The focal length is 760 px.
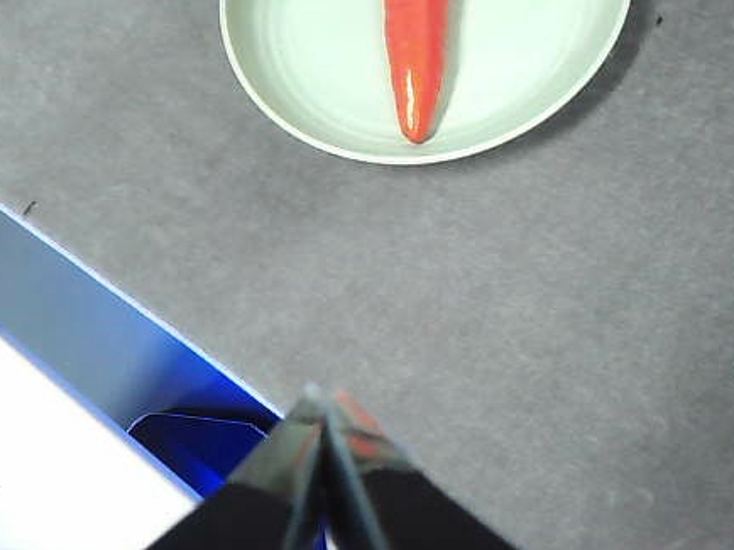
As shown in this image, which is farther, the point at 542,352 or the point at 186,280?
the point at 186,280

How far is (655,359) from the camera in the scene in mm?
325

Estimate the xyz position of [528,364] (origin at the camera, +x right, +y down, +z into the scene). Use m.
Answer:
(0.069, 0.038, 0.332)

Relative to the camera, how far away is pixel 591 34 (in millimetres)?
357

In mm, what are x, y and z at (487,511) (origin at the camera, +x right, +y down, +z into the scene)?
(49, 97, 318)

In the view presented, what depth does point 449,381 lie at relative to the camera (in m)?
0.335

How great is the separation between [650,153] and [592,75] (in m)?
0.047

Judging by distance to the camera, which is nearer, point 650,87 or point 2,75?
point 650,87

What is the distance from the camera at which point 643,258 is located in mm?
337

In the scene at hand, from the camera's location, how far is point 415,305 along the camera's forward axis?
1.140 ft

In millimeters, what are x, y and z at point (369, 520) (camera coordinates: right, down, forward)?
(0, 28, 89)

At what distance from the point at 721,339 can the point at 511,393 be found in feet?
0.286

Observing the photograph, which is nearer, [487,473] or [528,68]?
[487,473]

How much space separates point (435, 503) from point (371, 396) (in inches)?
9.72

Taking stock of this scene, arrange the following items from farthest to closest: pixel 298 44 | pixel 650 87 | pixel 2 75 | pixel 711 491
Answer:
pixel 2 75, pixel 298 44, pixel 650 87, pixel 711 491

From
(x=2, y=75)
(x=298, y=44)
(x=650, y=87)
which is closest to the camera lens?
(x=650, y=87)

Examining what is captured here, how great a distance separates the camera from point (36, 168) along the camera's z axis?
15.65 inches

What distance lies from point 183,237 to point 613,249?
20.1cm

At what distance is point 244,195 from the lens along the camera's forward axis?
1.235 ft

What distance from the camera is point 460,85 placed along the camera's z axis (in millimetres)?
372

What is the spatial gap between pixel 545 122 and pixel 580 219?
0.051 m

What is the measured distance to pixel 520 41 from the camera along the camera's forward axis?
0.373 m

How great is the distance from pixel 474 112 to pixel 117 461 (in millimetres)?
243
